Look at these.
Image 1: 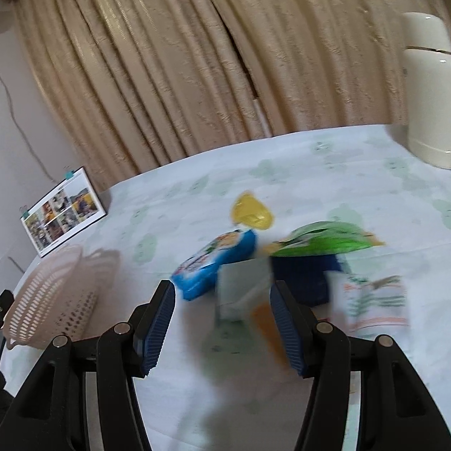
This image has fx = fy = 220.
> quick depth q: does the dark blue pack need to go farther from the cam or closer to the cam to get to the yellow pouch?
farther
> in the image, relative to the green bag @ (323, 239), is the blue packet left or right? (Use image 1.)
left
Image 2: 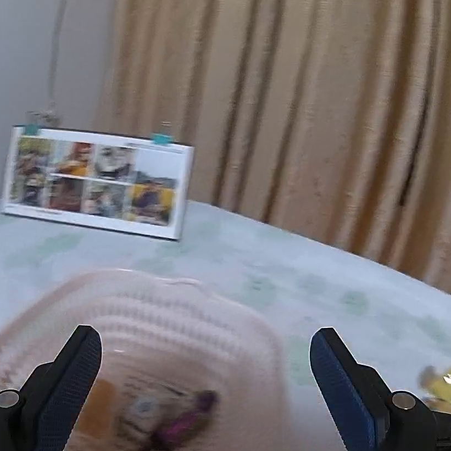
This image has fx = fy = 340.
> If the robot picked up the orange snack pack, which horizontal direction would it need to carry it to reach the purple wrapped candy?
right
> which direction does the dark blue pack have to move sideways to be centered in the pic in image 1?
left
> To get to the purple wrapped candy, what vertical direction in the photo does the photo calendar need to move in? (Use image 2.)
down
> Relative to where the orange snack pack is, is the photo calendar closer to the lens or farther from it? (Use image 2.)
farther
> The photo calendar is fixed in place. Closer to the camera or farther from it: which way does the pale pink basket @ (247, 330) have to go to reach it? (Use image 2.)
farther
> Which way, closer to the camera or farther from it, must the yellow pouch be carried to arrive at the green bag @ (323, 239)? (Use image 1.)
closer
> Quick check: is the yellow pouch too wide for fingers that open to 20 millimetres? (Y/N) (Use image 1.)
Y
